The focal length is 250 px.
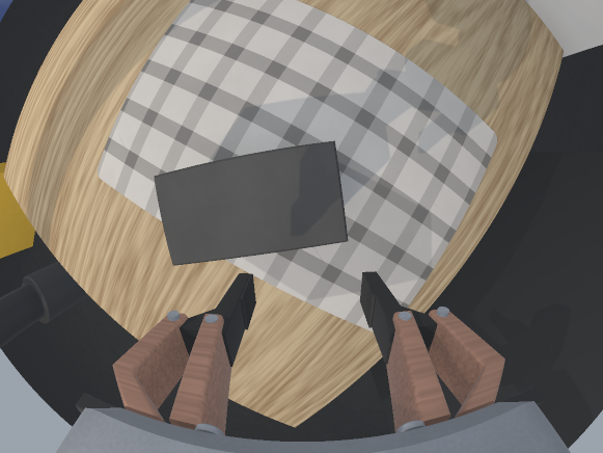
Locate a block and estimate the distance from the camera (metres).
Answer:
(253, 205), 0.149 metres

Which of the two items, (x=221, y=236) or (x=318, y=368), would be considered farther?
(x=318, y=368)

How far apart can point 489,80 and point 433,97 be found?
101 mm

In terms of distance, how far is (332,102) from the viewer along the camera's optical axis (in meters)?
0.217

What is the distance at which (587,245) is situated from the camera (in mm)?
252

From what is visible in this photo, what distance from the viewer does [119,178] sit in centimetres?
22.8

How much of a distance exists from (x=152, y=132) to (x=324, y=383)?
1.191 ft

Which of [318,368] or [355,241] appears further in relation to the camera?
[318,368]

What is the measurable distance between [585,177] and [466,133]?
478mm

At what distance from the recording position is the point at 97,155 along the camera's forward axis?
8.83 inches

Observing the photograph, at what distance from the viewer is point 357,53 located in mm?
207

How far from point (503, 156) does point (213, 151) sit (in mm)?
333

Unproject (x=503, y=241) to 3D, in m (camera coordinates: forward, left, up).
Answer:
(0.492, -0.512, -0.040)

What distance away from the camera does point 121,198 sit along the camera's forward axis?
23.5 centimetres

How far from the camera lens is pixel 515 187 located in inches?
21.04

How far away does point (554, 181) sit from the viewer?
39.6 cm

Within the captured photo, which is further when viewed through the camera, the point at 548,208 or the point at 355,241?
the point at 548,208

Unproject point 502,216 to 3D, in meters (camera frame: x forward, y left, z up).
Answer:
(0.536, -0.553, 0.025)
